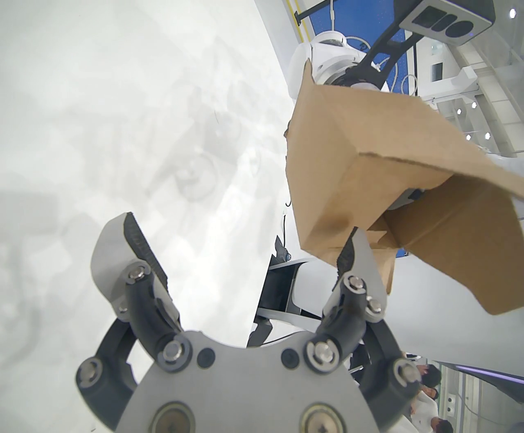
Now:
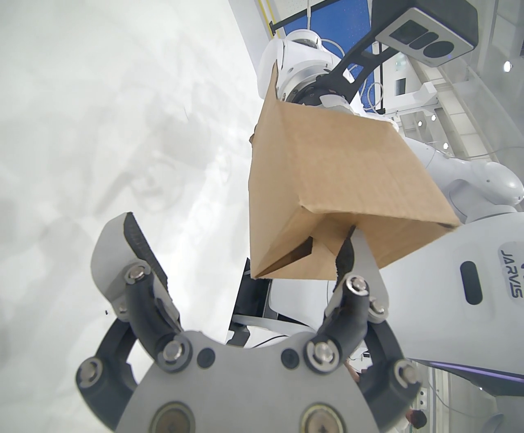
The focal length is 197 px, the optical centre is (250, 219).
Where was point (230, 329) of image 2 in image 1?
[254, 321]
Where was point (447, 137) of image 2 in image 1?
[489, 127]
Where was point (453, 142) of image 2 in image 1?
[495, 132]
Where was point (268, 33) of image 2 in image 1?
[294, 23]
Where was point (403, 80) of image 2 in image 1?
[440, 65]
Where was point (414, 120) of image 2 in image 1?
[452, 108]
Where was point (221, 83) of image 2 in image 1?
[251, 80]
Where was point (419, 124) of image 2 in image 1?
[458, 112]
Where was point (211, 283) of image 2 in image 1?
[241, 274]
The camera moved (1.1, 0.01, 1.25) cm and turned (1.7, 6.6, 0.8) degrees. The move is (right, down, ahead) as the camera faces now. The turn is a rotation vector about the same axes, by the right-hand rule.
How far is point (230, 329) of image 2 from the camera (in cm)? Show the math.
In image 1: (254, 321)
Lens distortion: small
Without the rotation = (254, 321) rotated by (-1.7, -6.6, -0.8) degrees = (233, 329)
Parallax in x = 233 - 230 = 3 px, too small to triangulate
Depth by eye ≈ 79.8 cm
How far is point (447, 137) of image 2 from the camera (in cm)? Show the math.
In image 1: (489, 127)
Lens distortion: too large to triangulate
Depth by eye ≈ 399.9 cm
